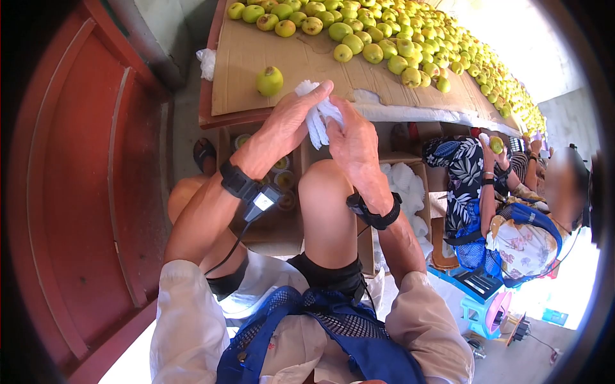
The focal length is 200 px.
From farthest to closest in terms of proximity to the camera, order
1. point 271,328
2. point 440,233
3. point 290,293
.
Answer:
point 440,233
point 290,293
point 271,328

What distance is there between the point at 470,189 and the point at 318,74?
0.61 meters

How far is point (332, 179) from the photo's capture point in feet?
1.15

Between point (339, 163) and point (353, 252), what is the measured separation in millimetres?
222

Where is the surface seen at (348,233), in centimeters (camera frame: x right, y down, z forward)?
(8.7, 7.1, 38.9)

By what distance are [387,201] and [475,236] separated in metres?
0.55

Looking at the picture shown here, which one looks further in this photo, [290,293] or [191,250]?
[290,293]

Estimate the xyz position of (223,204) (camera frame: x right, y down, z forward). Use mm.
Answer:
(-120, 8, 269)

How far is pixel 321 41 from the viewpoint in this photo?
1.433ft

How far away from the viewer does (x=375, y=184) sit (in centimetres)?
28.0

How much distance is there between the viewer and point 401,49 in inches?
16.05

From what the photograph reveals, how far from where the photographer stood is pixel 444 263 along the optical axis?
0.67m

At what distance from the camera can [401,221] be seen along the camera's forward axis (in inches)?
12.06

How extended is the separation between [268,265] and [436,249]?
0.69 meters

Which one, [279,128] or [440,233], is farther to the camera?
[440,233]

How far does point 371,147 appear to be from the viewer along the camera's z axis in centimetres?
27.5

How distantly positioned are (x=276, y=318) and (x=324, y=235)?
18.3 centimetres

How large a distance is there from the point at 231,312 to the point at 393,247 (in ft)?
1.35

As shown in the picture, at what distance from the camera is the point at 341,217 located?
364mm

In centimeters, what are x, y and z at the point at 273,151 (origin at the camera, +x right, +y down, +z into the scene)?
(-4.7, -6.8, 27.5)

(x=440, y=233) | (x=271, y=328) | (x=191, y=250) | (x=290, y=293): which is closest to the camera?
(x=271, y=328)

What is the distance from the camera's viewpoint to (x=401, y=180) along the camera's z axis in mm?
606
